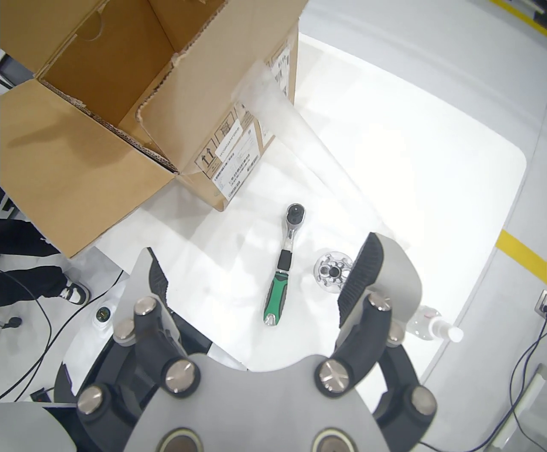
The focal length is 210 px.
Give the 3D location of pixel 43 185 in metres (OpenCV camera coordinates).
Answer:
(-0.222, -0.045, 0.192)

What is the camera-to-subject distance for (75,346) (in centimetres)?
66.1

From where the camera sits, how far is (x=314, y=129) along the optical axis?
0.38m

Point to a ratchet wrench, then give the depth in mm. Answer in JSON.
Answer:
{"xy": [281, 267], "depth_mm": 340}

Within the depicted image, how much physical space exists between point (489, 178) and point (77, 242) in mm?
598

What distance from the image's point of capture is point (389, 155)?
36.0 centimetres

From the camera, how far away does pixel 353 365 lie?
65 millimetres

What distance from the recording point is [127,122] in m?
0.41

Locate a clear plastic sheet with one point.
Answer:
(290, 127)

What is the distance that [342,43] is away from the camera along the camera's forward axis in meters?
1.07

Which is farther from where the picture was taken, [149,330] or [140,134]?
[140,134]

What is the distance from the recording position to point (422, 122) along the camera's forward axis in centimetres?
35.9

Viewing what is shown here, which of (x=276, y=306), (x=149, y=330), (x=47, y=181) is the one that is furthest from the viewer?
(x=276, y=306)

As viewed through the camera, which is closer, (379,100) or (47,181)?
(47,181)

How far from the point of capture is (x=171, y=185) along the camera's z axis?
0.40 m

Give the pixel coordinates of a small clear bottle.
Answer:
[432, 324]

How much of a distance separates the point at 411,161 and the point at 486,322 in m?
1.02

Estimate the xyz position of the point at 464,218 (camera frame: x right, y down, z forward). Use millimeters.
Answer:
(339, -21, 334)

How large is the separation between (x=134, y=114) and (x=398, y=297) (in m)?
0.54

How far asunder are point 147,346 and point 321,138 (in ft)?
1.31
